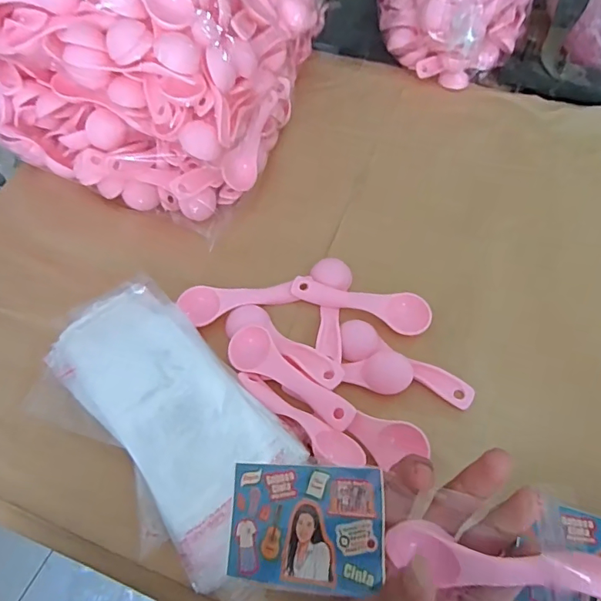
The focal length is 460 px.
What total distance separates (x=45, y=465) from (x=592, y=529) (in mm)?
349

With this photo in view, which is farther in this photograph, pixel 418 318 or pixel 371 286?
pixel 371 286

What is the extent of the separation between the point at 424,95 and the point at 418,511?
0.49 m

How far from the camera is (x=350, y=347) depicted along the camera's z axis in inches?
13.81

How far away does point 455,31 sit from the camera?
51.9cm

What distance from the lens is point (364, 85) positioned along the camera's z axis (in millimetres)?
571

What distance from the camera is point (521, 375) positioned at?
1.150ft

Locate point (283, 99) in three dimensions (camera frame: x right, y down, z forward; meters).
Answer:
(-0.016, -0.207, 0.491)

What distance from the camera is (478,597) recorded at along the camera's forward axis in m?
0.21

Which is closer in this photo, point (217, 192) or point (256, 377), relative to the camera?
point (256, 377)

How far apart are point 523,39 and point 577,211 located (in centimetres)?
26.0

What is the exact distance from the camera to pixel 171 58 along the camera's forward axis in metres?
0.38

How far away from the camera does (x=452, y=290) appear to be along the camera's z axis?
1.301ft

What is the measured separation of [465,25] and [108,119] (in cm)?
38.8

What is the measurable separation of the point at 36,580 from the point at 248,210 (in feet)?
3.59

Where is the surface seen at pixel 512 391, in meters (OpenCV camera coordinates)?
(0.162, 0.070, 0.342)

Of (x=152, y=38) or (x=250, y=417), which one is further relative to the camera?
(x=152, y=38)

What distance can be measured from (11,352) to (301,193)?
0.928 feet

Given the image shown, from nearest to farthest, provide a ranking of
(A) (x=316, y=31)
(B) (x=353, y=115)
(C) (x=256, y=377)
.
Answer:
(C) (x=256, y=377)
(B) (x=353, y=115)
(A) (x=316, y=31)

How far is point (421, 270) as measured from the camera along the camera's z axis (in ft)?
1.34

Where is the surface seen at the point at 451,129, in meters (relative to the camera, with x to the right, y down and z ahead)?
(0.170, -0.192, 0.524)

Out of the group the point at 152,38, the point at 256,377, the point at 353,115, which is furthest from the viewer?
the point at 353,115

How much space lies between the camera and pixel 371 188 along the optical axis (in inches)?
18.12
